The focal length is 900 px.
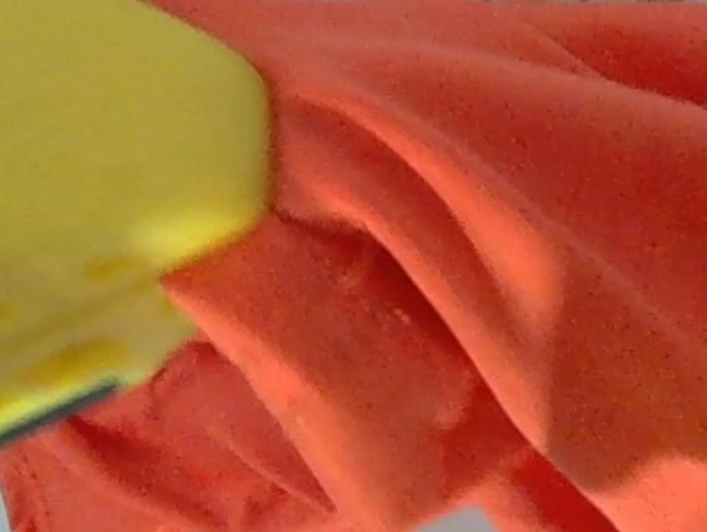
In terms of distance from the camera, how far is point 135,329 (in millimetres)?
88

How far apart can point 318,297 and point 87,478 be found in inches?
9.10

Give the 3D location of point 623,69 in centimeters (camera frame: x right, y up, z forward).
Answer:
(3.4, 2.5, 11.4)

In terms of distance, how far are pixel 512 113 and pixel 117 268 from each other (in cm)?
4.3

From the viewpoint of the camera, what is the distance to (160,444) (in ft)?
0.938

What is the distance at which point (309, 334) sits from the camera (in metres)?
0.081

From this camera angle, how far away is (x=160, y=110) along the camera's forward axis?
7.3 centimetres

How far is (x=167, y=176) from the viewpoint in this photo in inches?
2.85

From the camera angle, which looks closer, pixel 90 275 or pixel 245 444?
pixel 90 275

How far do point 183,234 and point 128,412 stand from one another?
23.6 centimetres

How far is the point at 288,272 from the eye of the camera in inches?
3.14

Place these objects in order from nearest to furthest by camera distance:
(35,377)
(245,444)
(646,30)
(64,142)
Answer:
(64,142) < (35,377) < (646,30) < (245,444)

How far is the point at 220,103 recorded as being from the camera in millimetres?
76

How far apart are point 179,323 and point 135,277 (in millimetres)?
15

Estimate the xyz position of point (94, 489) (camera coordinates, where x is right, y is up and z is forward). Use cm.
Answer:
(-9.0, -7.8, 31.1)

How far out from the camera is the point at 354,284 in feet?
0.274

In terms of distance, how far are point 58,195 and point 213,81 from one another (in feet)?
0.056

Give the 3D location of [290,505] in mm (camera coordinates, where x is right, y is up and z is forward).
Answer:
(-17, -67, 248)

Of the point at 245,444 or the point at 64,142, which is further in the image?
the point at 245,444

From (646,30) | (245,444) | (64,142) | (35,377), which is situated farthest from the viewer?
(245,444)

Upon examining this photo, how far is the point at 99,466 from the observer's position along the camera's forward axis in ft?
0.941

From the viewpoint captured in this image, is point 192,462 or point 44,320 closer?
point 44,320
